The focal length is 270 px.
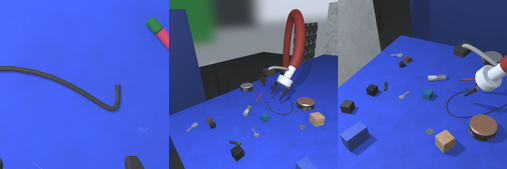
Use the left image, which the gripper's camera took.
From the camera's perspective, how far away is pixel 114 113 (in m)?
0.184

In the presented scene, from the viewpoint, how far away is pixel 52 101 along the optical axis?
0.587 ft

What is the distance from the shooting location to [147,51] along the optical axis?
0.188m

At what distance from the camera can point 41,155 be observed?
17.7 cm

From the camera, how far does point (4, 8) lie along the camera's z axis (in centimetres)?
17.6
